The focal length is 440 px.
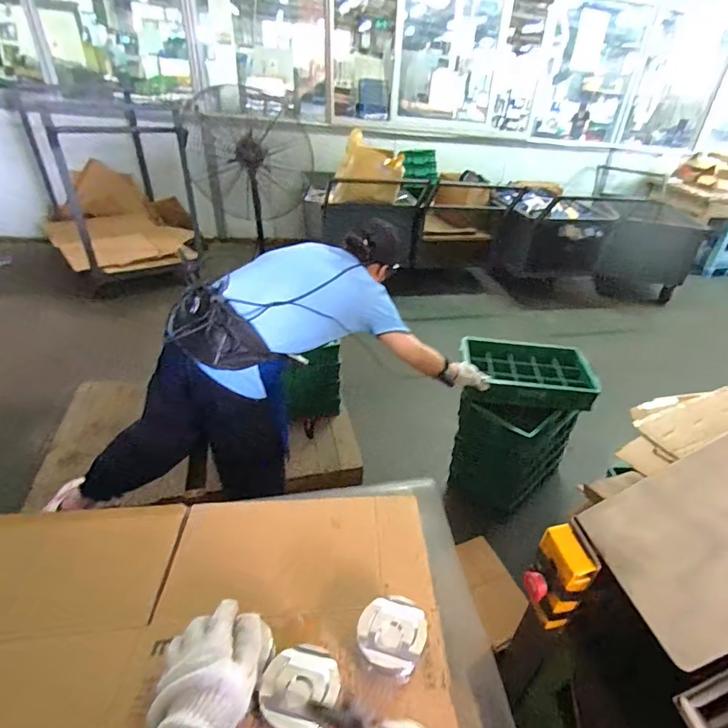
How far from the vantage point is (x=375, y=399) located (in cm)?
200.2

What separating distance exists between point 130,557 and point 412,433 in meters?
1.344

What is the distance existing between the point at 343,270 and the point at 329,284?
7.6 cm

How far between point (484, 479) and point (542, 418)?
1.097 ft

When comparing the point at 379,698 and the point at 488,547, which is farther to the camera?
the point at 488,547

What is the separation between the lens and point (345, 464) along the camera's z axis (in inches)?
72.58

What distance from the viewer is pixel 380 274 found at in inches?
56.87

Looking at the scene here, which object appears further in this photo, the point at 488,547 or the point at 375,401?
the point at 375,401

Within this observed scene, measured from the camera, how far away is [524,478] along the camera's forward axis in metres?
1.621

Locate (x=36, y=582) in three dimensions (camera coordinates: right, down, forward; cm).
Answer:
(-47.1, 31.9, 67.9)

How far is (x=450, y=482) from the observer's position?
5.958 feet

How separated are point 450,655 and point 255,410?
1.085 meters

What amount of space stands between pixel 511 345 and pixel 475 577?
93.0 cm

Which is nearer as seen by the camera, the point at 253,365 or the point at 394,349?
the point at 253,365

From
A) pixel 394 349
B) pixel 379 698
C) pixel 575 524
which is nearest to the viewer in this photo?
pixel 379 698

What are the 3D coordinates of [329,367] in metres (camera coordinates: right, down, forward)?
(-0.139, 0.017, 1.946)

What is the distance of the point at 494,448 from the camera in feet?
5.331

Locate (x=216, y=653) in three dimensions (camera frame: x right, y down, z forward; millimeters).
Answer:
(-153, 304, 466)

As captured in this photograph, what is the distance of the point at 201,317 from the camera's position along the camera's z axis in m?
1.046

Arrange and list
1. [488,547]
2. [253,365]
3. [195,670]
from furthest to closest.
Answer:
[488,547] → [253,365] → [195,670]

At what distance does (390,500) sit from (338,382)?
125.8 centimetres

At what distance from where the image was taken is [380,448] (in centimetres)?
200.0

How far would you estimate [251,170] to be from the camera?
246.5 centimetres
